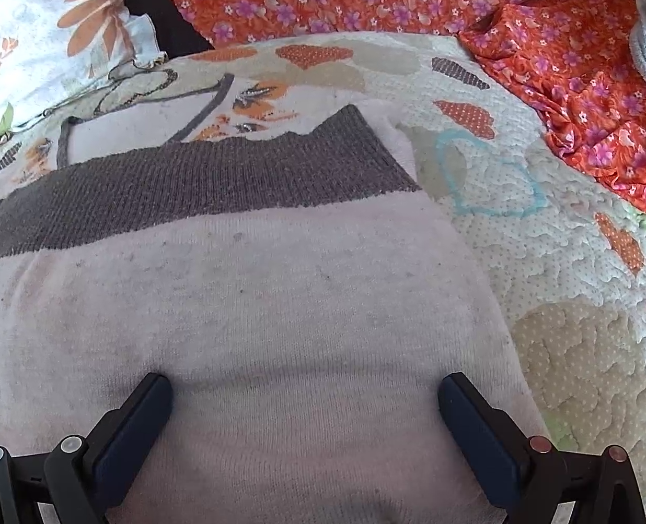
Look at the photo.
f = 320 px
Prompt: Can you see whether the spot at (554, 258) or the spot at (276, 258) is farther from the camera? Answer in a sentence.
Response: As for the spot at (554, 258) and the spot at (276, 258), the farther away is the spot at (554, 258).

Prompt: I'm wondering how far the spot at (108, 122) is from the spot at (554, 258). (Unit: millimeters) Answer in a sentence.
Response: Going straight from the spot at (554, 258) to the spot at (108, 122) covers 355 mm.

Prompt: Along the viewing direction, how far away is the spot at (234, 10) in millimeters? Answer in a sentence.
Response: In this image, the depth of the spot at (234, 10) is roughly 350 mm.

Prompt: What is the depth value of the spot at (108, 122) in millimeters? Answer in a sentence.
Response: The distance between the lens and the spot at (108, 122) is 220 mm.

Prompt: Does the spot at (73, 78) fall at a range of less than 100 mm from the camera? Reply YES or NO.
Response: NO

